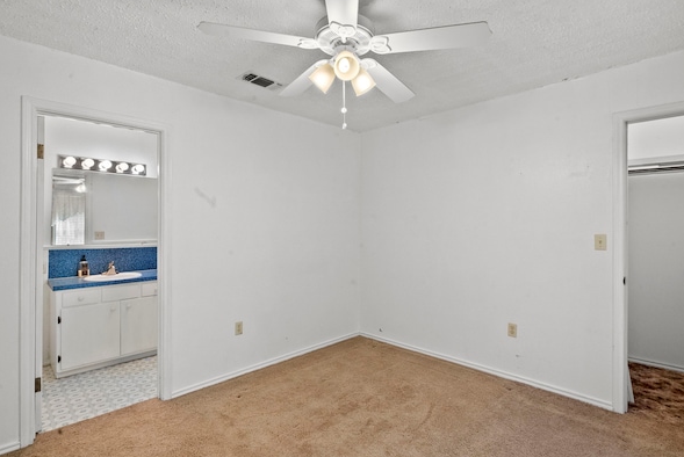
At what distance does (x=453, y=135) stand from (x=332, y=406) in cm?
249

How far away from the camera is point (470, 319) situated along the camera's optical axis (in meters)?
3.31

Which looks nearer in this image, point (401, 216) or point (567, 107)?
point (567, 107)

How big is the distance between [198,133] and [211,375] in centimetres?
190

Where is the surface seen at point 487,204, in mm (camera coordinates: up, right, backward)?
(204, 1251, -3201)

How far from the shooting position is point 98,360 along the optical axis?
3.34 m

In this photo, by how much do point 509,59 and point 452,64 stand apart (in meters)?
0.35

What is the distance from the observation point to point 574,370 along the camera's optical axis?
2.71 meters

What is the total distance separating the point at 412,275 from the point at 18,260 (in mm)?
3041

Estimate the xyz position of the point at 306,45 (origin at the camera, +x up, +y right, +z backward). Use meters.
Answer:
(0.83, -0.16, -1.70)

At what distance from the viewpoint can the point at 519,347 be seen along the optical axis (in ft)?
9.83

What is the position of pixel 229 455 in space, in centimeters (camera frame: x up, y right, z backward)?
(-125, -62, -208)

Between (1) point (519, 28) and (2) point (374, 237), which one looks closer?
(1) point (519, 28)

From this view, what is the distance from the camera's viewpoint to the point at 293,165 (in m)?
3.62

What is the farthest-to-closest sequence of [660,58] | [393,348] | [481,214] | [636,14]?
[393,348]
[481,214]
[660,58]
[636,14]

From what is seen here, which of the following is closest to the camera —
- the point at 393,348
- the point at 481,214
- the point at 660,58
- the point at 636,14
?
the point at 636,14

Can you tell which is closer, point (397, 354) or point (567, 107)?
point (567, 107)

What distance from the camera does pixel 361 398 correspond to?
272 centimetres

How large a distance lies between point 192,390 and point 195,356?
244 millimetres

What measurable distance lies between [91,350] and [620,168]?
4.39 metres

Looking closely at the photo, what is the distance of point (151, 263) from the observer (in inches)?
165

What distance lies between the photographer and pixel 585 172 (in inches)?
104

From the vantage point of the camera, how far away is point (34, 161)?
2220 mm
